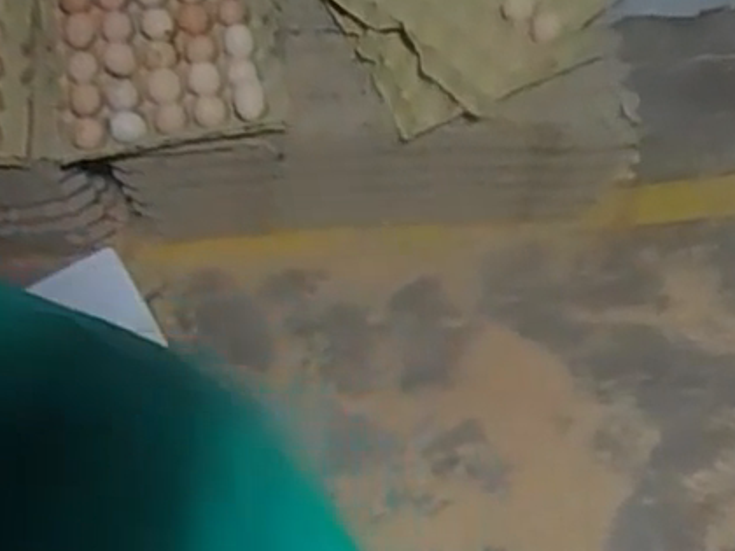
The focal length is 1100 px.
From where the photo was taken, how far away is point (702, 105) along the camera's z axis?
6.045 ft

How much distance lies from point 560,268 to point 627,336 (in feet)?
0.486

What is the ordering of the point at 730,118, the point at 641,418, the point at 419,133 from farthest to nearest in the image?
the point at 730,118
the point at 641,418
the point at 419,133

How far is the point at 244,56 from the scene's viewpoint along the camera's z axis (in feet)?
4.800

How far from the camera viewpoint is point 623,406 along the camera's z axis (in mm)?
1630

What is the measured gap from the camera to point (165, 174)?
153.3cm

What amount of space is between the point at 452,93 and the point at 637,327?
1.691ft

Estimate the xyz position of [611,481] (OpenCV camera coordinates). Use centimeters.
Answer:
(35.3, 29.9, 157.7)

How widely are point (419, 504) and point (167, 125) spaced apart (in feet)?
2.044

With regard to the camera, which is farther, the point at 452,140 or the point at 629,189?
the point at 629,189

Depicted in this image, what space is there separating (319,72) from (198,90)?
191 mm

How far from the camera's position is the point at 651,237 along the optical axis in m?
1.739

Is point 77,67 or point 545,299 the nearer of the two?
point 77,67

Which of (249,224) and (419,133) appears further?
(249,224)

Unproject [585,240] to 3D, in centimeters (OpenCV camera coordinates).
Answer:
(34.5, -5.5, 173.2)

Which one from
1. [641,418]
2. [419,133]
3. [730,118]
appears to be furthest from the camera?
[730,118]

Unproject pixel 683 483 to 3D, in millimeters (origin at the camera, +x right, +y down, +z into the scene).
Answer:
(457, 301, 1574)

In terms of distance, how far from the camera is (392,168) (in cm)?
153.4

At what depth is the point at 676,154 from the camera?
1.805 m

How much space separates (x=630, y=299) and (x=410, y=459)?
43.1 cm

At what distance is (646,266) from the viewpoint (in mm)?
1714

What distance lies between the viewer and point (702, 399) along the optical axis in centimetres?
163.2

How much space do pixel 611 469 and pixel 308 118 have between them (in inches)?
26.36
